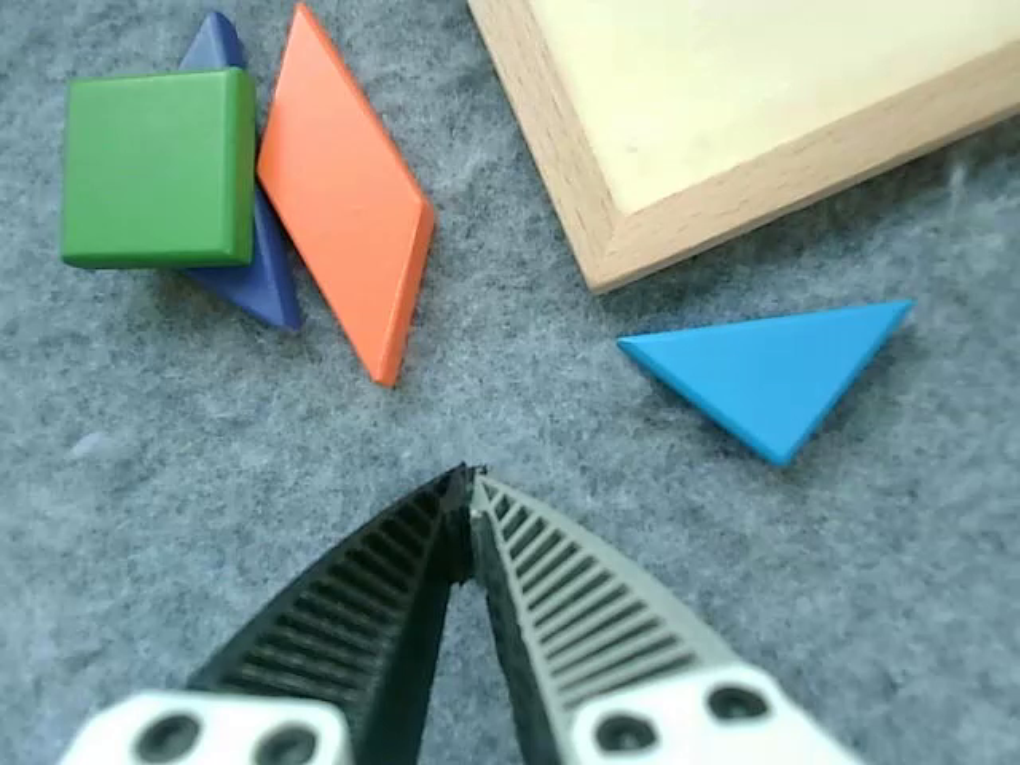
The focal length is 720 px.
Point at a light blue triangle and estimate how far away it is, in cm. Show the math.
Pixel: (773, 372)
Edges: (764, 319), (783, 464)
Span in the image = √((783 − 764)² + (464 − 319)²) = 146 px
Physical span ≈ 2.3 cm
Distance from the camera = focal length × physical span / span in the image = 720 × 2.3 / 146 = 11.3 cm
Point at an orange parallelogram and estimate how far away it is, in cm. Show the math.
Pixel: (343, 192)
Edges: (286, 228), (404, 161)
Span in the image = √((404 − 286)² + (228 − 161)²) = 136 px
Physical span ≈ 2.5 cm
Distance from the camera = focal length × physical span / span in the image = 720 × 2.5 / 136 = 13.2 cm
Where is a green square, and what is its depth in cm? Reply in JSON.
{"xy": [156, 168], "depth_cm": 12.8}
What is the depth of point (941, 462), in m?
0.115
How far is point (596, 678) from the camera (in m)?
0.078
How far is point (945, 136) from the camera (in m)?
0.112
